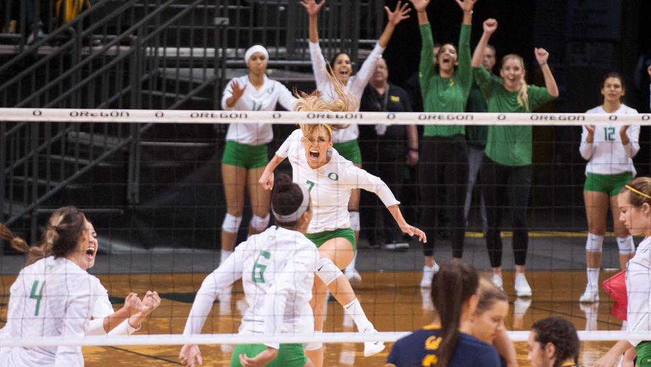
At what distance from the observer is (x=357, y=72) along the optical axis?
20.9m

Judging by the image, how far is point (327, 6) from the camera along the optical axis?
2458 cm

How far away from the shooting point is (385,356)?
14703mm

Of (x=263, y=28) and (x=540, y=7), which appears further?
(x=540, y=7)

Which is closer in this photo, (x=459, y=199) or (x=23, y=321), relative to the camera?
(x=23, y=321)

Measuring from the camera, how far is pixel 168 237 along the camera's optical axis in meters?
23.3

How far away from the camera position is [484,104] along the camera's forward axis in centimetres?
2186

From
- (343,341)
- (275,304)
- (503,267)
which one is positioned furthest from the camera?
(503,267)

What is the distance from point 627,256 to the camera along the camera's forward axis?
60.8 ft

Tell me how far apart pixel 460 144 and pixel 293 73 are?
4.51 m

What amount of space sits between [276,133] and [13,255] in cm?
336

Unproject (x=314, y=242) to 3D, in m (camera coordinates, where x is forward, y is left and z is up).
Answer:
(14.08, 0.07, -0.40)

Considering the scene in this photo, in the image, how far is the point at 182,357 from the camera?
953 cm

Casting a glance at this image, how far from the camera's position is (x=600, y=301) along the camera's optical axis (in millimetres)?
19297

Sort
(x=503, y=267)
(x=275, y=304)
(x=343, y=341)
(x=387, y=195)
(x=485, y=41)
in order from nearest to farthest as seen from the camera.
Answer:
(x=275, y=304) < (x=343, y=341) < (x=387, y=195) < (x=485, y=41) < (x=503, y=267)

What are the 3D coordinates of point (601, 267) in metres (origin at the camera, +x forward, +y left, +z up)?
(23.03, -3.07, -0.93)

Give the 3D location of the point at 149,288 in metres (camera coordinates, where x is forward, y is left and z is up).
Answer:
(19.55, 1.66, -0.99)

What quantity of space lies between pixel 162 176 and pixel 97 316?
13516mm

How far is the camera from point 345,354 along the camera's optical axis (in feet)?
49.0

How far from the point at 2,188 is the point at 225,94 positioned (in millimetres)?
2301

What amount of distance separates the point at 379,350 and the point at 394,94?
8447mm

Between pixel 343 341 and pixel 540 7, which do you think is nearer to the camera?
pixel 343 341

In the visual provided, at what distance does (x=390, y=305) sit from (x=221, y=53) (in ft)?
22.2
